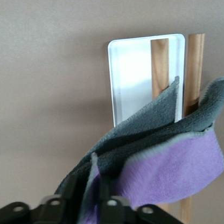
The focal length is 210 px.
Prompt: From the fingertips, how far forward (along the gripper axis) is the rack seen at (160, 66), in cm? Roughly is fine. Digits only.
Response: 2

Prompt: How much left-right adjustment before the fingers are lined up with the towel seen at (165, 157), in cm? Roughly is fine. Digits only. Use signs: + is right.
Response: 6

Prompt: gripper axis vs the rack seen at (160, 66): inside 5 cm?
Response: no

